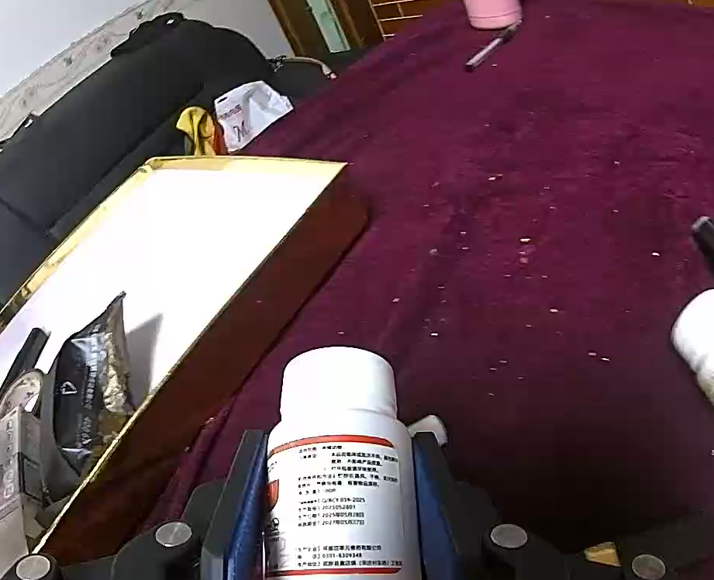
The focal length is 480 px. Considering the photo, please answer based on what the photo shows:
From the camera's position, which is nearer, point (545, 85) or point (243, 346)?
point (243, 346)

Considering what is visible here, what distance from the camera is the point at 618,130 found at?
27.9cm

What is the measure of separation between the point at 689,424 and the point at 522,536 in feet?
0.375

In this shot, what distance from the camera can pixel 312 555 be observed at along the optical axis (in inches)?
3.32

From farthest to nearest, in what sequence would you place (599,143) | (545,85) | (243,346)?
(545,85)
(599,143)
(243,346)

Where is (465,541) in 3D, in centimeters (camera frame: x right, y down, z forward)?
(2.0, 4.6, 7.7)

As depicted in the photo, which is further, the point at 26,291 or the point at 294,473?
the point at 26,291

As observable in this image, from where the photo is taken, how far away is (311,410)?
0.351ft

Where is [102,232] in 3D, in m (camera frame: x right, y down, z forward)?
(-0.215, -0.052, 0.363)

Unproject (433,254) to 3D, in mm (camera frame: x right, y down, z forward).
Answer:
(41, -19, 253)

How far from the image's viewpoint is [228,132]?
112.7 cm

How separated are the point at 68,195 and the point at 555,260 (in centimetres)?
112.9

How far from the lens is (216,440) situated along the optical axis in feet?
0.695

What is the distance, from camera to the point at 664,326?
17.3 cm

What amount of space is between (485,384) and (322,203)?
0.414 feet

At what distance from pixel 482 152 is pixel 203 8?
1568mm

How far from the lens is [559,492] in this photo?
0.478 feet

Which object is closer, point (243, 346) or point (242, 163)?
point (243, 346)

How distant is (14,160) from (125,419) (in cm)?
109.9

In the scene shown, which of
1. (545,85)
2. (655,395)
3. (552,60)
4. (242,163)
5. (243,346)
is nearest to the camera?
(655,395)

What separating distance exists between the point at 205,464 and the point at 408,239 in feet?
0.533

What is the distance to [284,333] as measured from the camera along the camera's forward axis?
0.821 ft

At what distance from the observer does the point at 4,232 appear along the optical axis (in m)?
0.871
